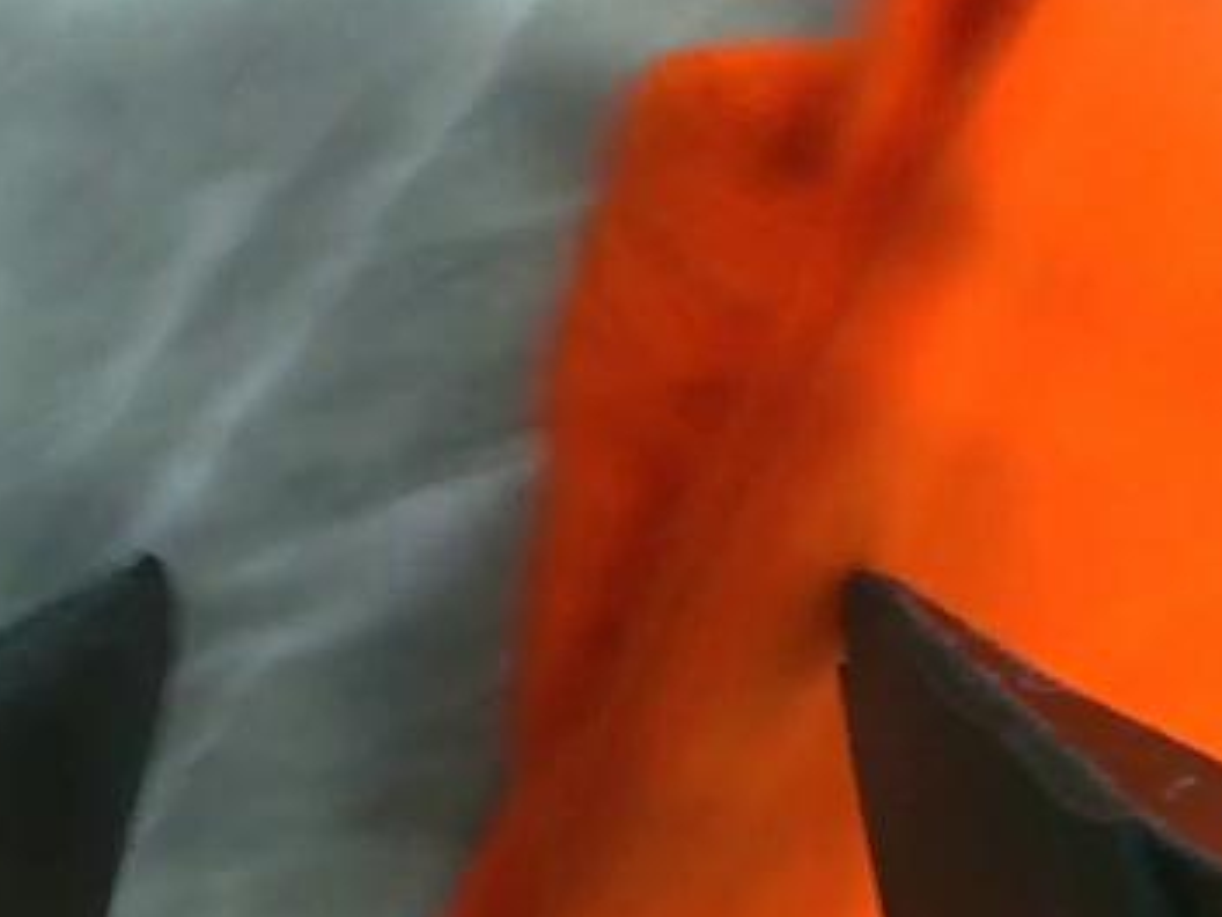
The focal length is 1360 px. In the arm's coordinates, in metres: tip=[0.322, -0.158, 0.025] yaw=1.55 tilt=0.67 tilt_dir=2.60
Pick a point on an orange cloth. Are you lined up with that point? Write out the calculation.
Orange cloth: at (1091, 303)
Spot straight below the gripper: (456, 549)
Error right in the image ~ 0.068 m
Error up in the image ~ 0.029 m
Image right, in the arm's axes = (cos(yaw), sin(yaw)) = (cos(1.55), sin(1.55)) = (0.021, 1.000)
Image up, in the arm's axes = (-sin(yaw), cos(yaw)) = (-1.000, 0.021)
Move = error right * image right + error up * image up = 0.068 * (0.021, 1.000) + 0.029 * (-1.000, 0.021) = (-0.028, 0.069) m
Goal = tip + move = (0.322, -0.158) + (-0.028, 0.069) = (0.294, -0.089) m
Length of the move = sqrt((-0.028)**2 + 0.069**2) = 0.074 m
Lined up (within 0.02 m)? 0.074 >= 0.02, so no
